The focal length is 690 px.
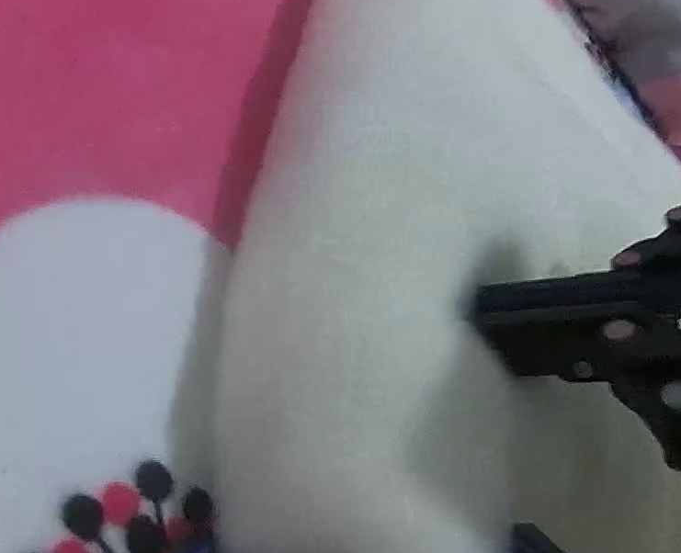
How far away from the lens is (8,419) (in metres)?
0.13

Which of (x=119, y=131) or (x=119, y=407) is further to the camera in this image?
(x=119, y=131)

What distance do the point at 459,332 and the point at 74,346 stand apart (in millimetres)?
90

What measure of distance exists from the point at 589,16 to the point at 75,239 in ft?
1.56

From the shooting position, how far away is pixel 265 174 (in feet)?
0.60

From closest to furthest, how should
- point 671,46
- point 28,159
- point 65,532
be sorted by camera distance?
point 65,532 < point 28,159 < point 671,46

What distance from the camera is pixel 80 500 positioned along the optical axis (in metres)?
0.13

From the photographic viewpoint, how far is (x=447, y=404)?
153 mm

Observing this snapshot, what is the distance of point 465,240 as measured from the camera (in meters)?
0.18

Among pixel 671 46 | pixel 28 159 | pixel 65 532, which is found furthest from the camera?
pixel 671 46

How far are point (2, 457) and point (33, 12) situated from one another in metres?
0.12

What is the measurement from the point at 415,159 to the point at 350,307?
0.05 meters

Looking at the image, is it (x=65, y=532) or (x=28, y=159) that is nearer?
(x=65, y=532)

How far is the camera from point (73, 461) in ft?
0.45

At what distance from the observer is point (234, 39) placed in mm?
222

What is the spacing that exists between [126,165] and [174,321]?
4.4 centimetres

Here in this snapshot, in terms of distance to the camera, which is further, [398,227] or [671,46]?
[671,46]

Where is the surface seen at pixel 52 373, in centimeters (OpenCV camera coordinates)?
(-6.3, 1.9, 14.1)

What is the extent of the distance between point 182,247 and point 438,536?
0.318 feet

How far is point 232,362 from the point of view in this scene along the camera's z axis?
15.7 cm

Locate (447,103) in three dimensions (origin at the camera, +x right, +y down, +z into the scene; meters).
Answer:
(0.031, -0.052, 0.200)

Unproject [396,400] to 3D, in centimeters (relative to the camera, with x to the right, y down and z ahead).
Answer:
(1.2, 2.7, 14.8)

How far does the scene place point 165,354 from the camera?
0.531 feet
